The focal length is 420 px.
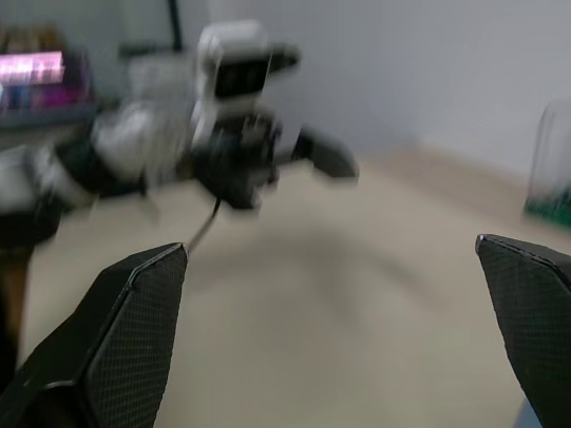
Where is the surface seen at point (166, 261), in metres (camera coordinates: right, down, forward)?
(-0.025, 0.010, 0.087)

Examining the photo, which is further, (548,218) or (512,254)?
(548,218)

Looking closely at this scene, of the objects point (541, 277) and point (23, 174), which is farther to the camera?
point (23, 174)

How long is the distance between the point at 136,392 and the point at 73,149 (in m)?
0.358

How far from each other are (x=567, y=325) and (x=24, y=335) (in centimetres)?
47.6

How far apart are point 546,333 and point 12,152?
431mm

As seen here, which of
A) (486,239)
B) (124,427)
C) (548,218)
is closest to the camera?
(124,427)

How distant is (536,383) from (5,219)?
412 millimetres

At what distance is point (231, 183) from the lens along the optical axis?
13.31 inches

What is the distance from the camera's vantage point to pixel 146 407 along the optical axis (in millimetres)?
73

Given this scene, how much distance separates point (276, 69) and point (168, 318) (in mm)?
292

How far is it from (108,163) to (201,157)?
0.296ft

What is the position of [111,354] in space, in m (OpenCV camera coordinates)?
(-0.026, 0.021, 0.062)

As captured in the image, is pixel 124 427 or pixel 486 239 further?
pixel 486 239

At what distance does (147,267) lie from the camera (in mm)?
78

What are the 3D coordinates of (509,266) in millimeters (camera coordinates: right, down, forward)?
(48, 11, 87)

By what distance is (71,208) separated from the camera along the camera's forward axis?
1.278 ft

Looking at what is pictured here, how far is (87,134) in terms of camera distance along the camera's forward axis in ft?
1.250

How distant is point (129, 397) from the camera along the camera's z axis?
67 millimetres

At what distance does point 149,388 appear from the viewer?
7.5 centimetres

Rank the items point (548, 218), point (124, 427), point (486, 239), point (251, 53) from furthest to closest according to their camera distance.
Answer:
point (548, 218)
point (251, 53)
point (486, 239)
point (124, 427)

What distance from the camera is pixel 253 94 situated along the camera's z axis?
348mm

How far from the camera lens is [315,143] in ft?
1.235
